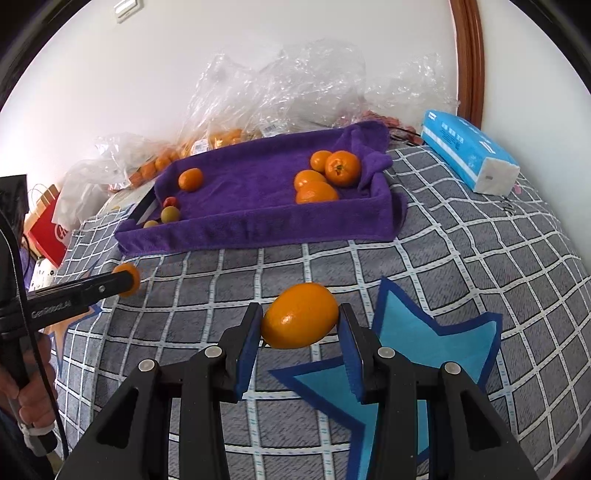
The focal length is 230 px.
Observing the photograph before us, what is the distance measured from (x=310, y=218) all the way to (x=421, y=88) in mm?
389

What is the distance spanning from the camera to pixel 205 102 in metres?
0.371

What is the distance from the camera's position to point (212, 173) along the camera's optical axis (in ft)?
1.149

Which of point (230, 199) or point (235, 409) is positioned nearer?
point (235, 409)

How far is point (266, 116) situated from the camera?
1.178ft

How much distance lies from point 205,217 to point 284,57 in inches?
16.03

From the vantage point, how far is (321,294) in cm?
11.0

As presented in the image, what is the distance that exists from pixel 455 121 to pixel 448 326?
294mm

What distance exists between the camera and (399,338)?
0.135 m

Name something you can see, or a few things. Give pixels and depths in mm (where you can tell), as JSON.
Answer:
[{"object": "red bag", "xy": [48, 229]}, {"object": "tray", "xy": [259, 227], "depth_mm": 204}, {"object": "blue tissue pack", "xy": [467, 155], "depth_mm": 208}, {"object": "blue star", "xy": [414, 340], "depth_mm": 131}]

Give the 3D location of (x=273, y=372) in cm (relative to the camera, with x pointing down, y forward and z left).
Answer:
(7.8, 13.2, 1.7)

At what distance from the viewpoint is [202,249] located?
0.226m

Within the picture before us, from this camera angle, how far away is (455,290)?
5.64 inches

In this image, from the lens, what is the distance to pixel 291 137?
33.3cm

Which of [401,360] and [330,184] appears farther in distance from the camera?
[330,184]

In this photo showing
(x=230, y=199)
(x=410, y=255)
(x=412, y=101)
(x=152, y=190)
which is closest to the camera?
(x=410, y=255)

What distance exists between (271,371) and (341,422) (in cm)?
5.6

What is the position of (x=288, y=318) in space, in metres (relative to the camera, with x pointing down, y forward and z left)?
(0.031, 0.102, 0.005)
